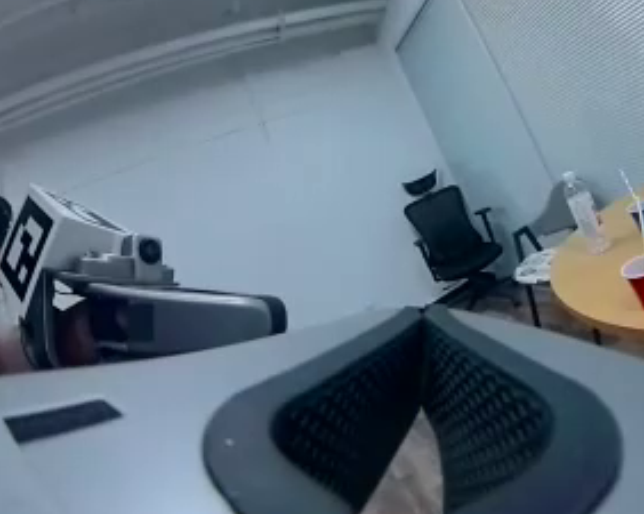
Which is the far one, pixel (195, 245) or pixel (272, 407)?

Pixel (195, 245).

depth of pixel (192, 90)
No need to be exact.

3.0 m.

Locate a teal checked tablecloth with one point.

The camera can't see the teal checked tablecloth from here.

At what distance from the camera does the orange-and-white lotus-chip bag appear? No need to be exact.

I don't see any orange-and-white lotus-chip bag in this image.

